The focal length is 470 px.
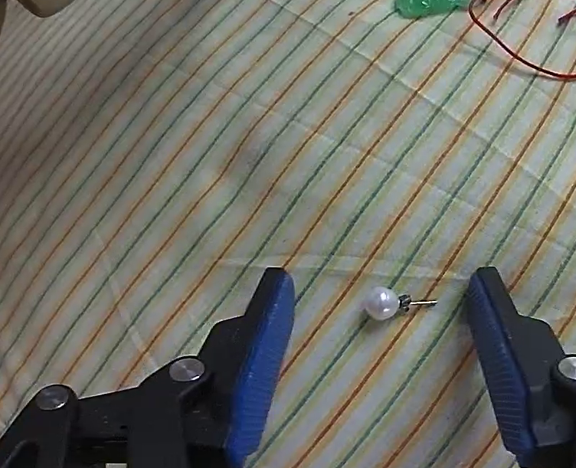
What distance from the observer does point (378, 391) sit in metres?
0.12

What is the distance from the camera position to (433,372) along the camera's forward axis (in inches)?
4.57

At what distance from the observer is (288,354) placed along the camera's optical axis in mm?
129

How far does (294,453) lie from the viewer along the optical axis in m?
0.12

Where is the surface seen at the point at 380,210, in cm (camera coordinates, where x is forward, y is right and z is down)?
(13.2, 2.6, -0.7)

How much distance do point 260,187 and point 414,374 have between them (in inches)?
2.80

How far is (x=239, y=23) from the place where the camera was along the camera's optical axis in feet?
0.54

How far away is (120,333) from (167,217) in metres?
0.04

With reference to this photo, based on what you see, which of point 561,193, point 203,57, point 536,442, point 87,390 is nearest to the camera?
point 536,442

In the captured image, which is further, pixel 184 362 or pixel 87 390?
pixel 87 390

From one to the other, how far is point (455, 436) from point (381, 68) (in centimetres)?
11.3

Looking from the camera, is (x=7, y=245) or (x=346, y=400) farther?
(x=7, y=245)

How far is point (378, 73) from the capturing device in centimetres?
14.3

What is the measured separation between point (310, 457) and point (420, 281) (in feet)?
0.19

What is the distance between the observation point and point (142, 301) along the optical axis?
0.15 m

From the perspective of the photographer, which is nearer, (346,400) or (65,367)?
(346,400)

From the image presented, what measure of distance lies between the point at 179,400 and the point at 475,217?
0.09 metres

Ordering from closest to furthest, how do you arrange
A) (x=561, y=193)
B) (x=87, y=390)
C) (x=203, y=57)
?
(x=561, y=193)
(x=87, y=390)
(x=203, y=57)

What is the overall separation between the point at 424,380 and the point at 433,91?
0.282 ft

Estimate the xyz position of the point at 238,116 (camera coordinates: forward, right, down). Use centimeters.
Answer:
(15.4, -1.7, -3.8)

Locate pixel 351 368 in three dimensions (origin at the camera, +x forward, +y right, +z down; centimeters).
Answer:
(12.3, 1.6, 3.6)

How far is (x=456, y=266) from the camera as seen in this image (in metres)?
0.12

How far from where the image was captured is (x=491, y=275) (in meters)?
0.11
